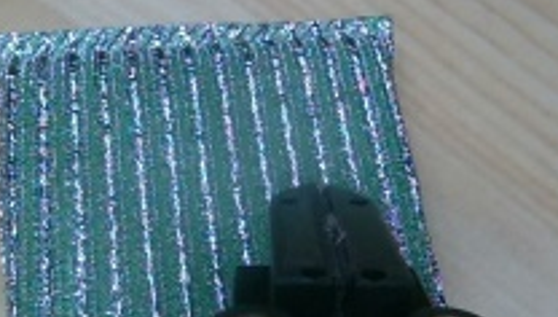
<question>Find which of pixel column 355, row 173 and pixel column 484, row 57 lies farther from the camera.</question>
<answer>pixel column 484, row 57</answer>
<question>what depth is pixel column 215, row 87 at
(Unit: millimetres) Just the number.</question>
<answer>143</answer>
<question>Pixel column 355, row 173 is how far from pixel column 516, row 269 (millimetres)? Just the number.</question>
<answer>43</answer>
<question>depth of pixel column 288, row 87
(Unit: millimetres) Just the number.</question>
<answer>136</answer>
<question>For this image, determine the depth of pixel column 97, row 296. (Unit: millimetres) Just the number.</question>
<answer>118</answer>
